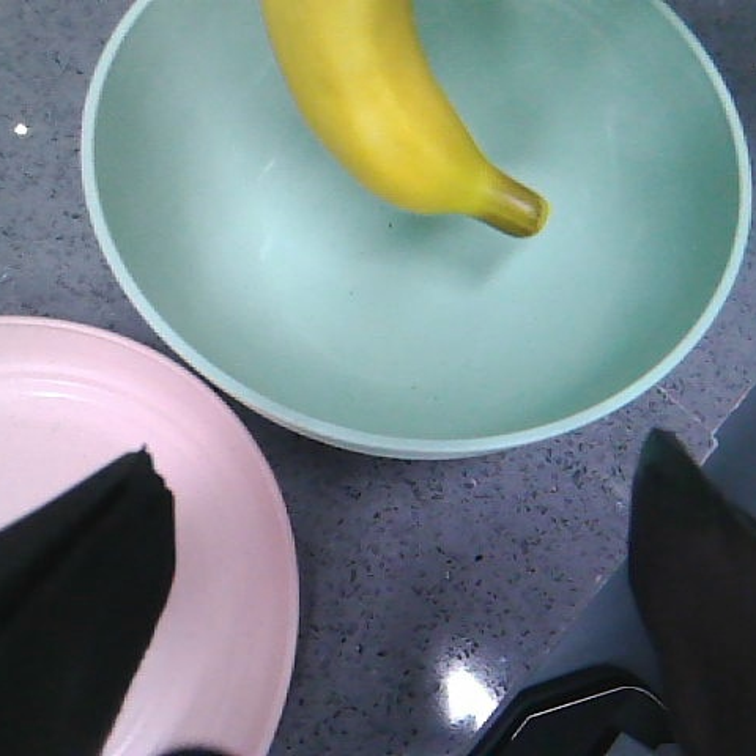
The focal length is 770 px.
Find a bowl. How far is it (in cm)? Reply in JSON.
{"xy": [424, 331], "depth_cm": 29.2}
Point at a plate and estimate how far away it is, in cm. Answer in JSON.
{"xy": [63, 427], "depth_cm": 27.1}
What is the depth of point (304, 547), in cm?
26.9
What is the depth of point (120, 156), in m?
0.229
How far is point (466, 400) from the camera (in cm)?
26.5
